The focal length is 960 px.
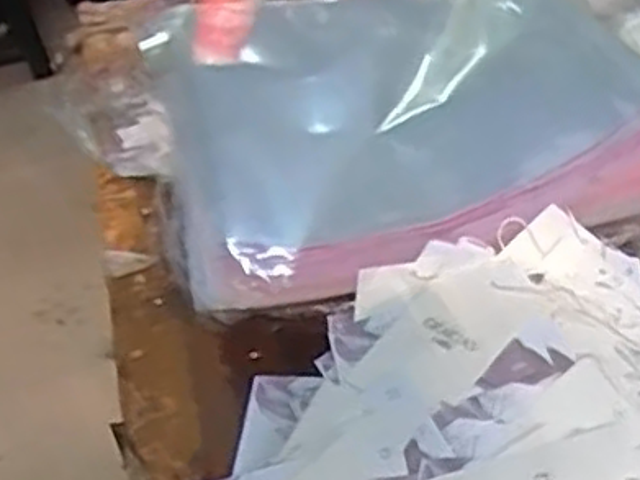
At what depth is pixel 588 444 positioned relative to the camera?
412 millimetres

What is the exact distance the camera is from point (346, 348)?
1.632 ft

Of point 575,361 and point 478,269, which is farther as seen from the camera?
point 478,269

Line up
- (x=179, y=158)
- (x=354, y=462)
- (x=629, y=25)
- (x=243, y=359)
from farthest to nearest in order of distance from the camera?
1. (x=629, y=25)
2. (x=179, y=158)
3. (x=243, y=359)
4. (x=354, y=462)

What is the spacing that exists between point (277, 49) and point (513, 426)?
20.05 inches

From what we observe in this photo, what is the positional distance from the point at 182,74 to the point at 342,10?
0.602 ft

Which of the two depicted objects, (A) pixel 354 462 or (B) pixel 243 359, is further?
(B) pixel 243 359

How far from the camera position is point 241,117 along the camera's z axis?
70.4 cm

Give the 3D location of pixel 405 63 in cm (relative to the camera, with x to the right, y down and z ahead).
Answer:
(6.3, -13.1, 71.3)

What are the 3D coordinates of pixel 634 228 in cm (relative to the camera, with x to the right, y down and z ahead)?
(19.7, -0.7, 58.8)

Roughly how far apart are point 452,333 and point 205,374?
0.507ft

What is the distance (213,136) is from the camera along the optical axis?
0.689 meters

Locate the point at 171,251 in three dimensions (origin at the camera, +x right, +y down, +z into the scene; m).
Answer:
(-0.095, 0.007, 0.640)

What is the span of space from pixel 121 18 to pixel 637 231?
600mm

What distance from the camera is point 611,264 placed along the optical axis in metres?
0.540

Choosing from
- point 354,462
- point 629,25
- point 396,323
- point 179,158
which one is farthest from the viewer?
point 629,25

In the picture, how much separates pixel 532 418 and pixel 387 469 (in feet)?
0.229

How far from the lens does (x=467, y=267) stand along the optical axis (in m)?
0.505

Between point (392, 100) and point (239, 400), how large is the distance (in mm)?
263

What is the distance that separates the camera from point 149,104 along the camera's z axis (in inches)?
30.05

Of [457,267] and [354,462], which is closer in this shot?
[354,462]

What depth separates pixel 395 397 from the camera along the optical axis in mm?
459

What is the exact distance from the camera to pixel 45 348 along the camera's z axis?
171.7 cm
